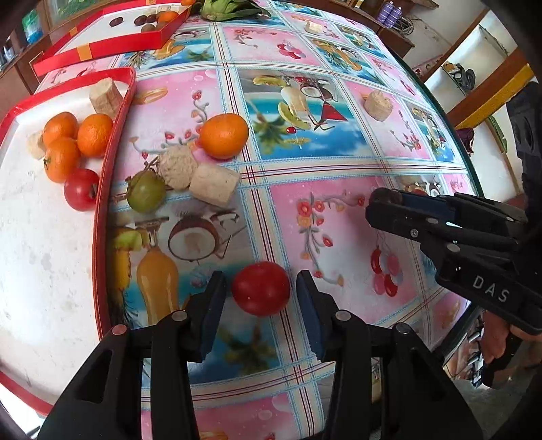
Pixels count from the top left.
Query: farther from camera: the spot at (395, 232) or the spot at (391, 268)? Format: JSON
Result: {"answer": "spot at (391, 268)"}
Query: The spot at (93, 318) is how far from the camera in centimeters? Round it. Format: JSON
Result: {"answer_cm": 10}
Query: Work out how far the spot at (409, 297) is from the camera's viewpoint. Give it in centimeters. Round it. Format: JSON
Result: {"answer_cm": 15}
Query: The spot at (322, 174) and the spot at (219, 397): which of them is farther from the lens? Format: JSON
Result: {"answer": "spot at (322, 174)"}
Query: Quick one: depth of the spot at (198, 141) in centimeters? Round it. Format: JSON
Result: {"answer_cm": 15}
